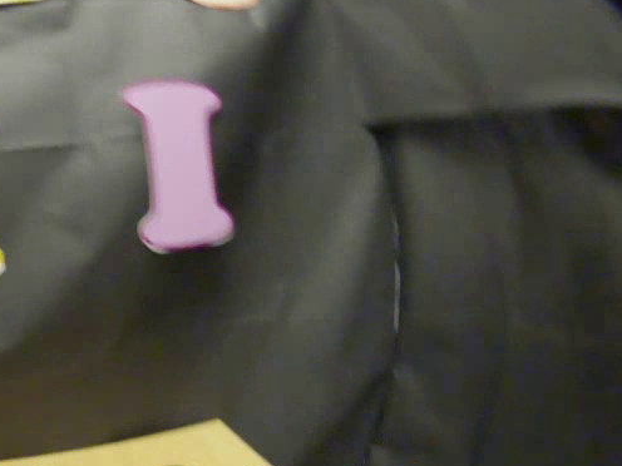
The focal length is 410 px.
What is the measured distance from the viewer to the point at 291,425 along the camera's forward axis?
751 mm

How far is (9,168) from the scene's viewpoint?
0.529m

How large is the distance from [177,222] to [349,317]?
420mm

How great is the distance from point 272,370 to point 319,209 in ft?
1.245

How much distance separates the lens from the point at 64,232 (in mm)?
570

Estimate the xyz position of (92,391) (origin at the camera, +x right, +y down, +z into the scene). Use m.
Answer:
(-0.366, 0.310, 0.571)

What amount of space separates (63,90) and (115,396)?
65.3 centimetres

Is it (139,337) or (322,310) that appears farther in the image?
(322,310)

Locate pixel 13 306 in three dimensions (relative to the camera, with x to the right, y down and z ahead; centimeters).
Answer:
(-46.4, 12.0, 50.3)

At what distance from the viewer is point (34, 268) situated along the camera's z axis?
20.98 inches

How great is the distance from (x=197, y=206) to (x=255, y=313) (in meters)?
0.256

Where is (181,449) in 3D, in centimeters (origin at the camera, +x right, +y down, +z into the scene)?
(-19.0, 40.1, 55.2)

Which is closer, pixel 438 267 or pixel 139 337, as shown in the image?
pixel 139 337

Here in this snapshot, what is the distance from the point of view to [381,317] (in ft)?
2.963

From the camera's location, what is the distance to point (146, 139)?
0.667 m

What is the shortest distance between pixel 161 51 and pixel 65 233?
464mm

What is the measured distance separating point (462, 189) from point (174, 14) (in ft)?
2.414

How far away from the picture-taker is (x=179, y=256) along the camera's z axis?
68.3 centimetres

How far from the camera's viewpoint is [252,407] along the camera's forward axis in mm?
728

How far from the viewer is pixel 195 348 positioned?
68.9cm

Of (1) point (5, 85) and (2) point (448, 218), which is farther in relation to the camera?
(2) point (448, 218)
